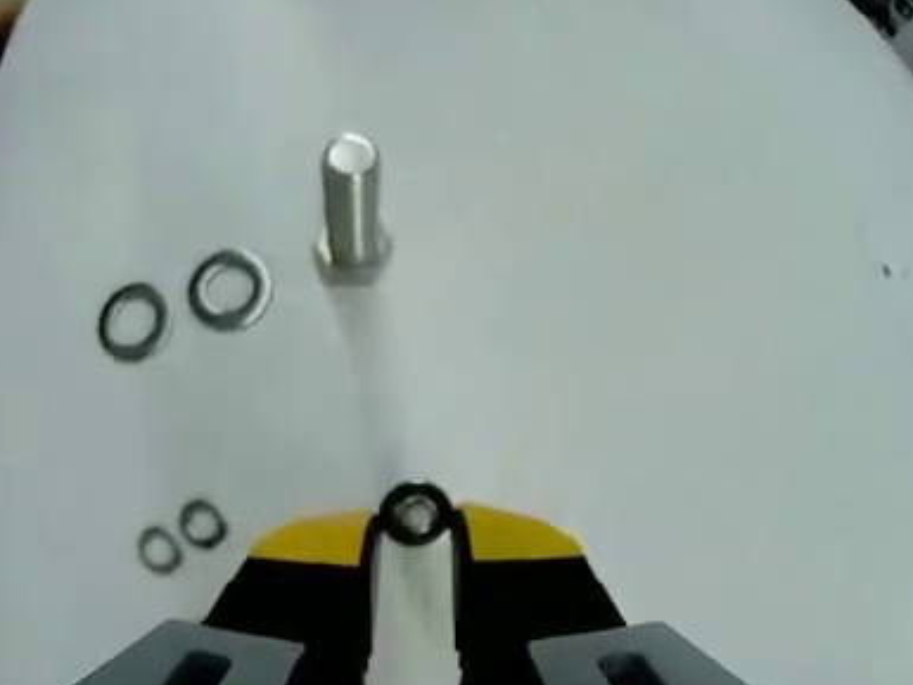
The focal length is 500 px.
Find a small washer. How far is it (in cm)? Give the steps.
Position in the image: (233, 257)
Opposite edges: (201, 319), (260, 261)
Span in the image = sqrt((260 - 201)^2 + (319 - 261)^2) = 83 px
Actual span ≈ 3.6 cm
Distance from the camera = focal length * actual span / span in the image = 500 * 3.6 / 83 = 21.7 cm
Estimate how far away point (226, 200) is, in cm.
22.4
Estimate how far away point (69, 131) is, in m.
0.24
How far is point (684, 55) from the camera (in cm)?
30.8
